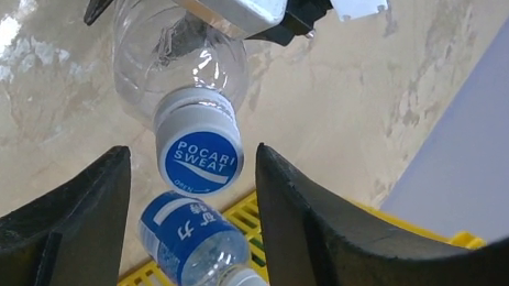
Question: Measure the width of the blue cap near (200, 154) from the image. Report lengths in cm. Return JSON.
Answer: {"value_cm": 2.8}

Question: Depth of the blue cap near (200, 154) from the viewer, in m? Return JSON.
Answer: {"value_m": 0.144}

